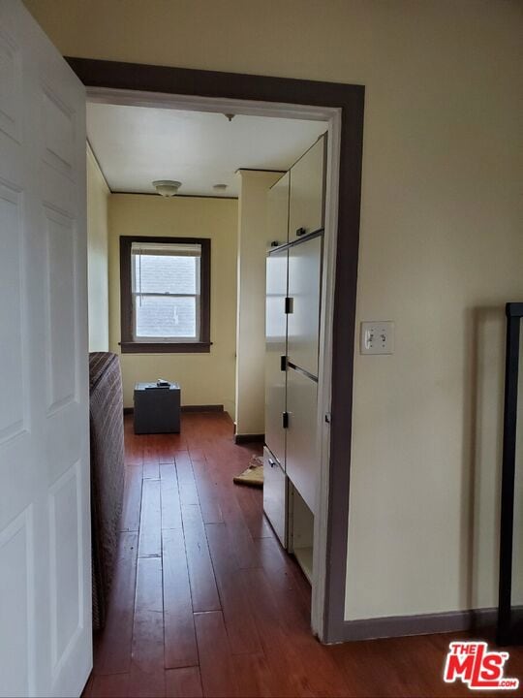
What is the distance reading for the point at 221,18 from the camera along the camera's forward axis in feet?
5.55

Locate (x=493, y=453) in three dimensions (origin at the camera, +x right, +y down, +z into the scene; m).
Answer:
(0.93, 0.42, 2.04)

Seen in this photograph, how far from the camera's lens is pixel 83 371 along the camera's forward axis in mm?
1686

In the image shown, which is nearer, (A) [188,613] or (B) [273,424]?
(A) [188,613]

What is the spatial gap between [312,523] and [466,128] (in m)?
1.98

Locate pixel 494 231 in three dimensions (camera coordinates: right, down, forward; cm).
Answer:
(90, -46, 197)

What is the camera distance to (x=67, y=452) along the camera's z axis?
1.56 m

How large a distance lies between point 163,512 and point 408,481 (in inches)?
69.3

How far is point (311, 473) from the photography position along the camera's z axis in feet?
7.26

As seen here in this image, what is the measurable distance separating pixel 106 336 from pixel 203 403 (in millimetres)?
1438

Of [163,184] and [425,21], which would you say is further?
[163,184]

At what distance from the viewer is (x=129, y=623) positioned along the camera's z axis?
2.10 m

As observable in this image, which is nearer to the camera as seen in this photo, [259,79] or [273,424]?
[259,79]

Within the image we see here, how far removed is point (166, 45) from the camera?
1668 millimetres

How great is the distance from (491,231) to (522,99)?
19.7 inches

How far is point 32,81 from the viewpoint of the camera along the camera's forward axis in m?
1.30

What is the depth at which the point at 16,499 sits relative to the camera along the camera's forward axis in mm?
1243

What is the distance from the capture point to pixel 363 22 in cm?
179

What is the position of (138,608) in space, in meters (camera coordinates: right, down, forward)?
(-0.54, 1.13, 2.21)

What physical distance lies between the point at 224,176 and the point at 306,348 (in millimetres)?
3011

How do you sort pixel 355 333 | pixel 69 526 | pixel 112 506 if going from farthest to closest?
pixel 112 506 > pixel 355 333 > pixel 69 526

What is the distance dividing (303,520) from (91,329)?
2.36 metres

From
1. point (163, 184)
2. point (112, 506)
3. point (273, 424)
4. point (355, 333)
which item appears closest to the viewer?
point (355, 333)
